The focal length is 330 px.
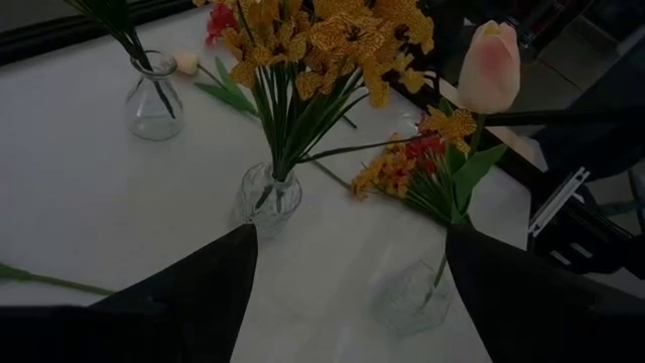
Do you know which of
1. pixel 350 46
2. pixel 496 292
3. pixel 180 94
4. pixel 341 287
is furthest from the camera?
pixel 180 94

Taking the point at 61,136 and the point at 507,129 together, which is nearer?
the point at 61,136

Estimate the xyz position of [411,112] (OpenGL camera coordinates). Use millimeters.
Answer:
(177, 146, -664)

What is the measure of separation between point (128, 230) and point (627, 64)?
4.341 ft

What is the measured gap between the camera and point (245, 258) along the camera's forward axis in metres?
0.093

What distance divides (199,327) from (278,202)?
0.800 feet

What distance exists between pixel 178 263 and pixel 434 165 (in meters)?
0.508

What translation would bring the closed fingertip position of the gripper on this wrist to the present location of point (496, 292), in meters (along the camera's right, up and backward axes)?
(0.032, -0.008, 0.029)

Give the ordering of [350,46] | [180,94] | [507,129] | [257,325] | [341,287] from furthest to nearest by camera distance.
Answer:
[507,129] → [180,94] → [341,287] → [257,325] → [350,46]

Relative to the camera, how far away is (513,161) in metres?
0.681

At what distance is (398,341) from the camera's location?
1.251 ft

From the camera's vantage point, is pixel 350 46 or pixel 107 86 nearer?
pixel 350 46

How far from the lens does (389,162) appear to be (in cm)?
50.2

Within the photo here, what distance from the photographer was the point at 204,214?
37.4 cm

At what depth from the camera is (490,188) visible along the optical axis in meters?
0.614

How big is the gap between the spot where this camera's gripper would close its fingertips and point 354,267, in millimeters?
316

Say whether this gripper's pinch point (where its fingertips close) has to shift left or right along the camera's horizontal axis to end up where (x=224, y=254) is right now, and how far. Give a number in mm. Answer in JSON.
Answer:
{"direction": "left", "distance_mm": 35}

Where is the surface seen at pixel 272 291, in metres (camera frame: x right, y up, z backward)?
(-0.057, -0.118, -0.356)

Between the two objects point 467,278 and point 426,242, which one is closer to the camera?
point 467,278

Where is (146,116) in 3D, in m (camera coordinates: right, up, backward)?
(-0.216, 0.082, -0.392)

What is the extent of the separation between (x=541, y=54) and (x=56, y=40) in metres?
4.202

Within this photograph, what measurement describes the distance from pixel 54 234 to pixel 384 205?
1.288 feet

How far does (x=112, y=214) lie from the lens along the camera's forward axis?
336 mm

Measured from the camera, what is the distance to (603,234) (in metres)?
0.651

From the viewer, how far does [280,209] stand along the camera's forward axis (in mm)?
314

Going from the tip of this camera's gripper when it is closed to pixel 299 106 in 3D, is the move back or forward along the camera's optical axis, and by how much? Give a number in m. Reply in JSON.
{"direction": "forward", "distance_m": 0.107}

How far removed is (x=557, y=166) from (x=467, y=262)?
669 mm
